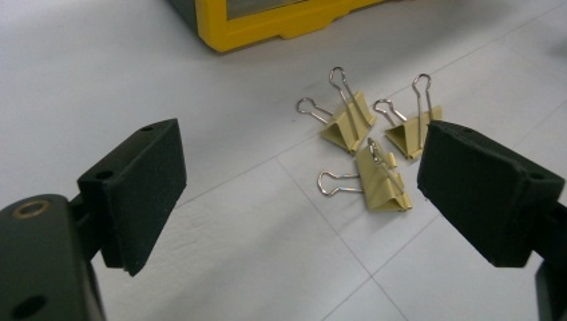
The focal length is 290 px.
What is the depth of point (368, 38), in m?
0.29
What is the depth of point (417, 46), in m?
0.29
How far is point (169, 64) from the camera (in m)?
0.23
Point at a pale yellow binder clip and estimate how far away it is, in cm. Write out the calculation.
Pixel: (349, 123)
Endpoints: (320, 132), (362, 93)
Size in the image = √((362 − 320)² + (132 − 93)²) = 57 px
Physical size ≈ 4.3 cm
Distance from the camera = focal length × physical size / size in the image = 290 × 4.3 / 57 = 21.9 cm
